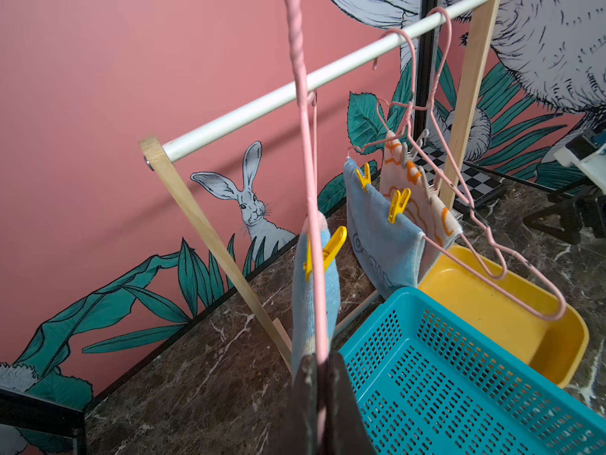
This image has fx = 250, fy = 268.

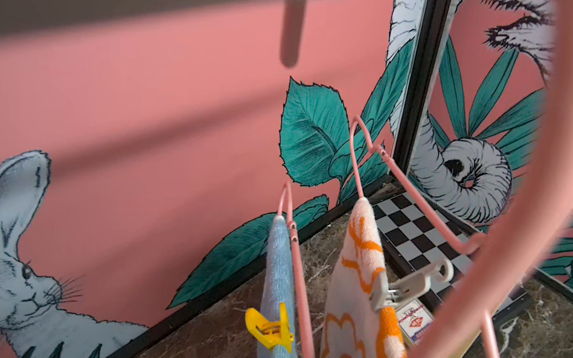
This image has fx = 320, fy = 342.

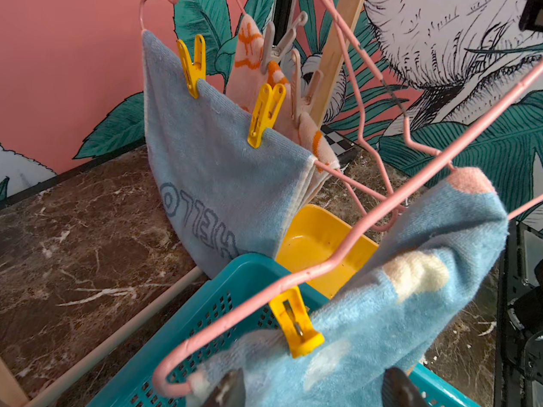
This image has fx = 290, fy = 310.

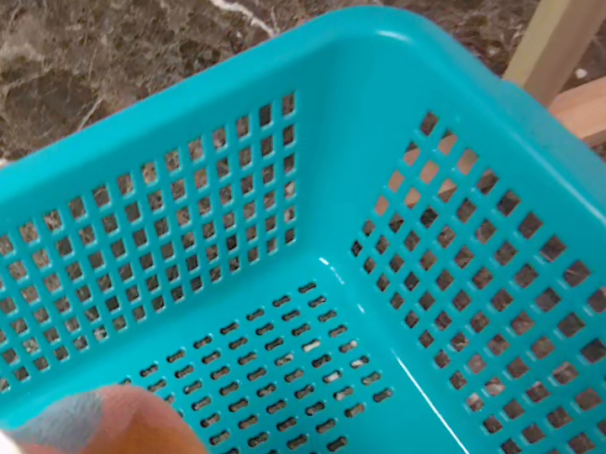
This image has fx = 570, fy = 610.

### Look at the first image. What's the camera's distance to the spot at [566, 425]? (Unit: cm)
30.7 cm

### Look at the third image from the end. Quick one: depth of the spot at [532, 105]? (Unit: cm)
50.3 cm

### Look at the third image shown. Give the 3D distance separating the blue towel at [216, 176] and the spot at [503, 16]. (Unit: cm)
63.8 cm

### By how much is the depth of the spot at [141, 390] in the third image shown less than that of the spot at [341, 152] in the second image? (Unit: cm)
35.1 cm

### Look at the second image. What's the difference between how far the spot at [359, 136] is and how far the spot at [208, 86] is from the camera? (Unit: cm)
22.5 cm

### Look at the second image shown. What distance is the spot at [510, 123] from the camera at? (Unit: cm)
54.0 cm

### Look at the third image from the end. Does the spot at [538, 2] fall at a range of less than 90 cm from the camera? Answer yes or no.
yes

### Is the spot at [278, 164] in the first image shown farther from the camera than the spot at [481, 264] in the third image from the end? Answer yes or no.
yes

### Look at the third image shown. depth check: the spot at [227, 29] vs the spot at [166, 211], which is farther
the spot at [227, 29]

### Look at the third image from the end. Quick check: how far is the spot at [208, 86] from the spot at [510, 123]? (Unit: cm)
51.1 cm

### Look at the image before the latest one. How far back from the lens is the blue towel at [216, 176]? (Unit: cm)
34.6 cm

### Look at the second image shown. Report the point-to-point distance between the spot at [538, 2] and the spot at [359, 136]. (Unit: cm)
33.4 cm

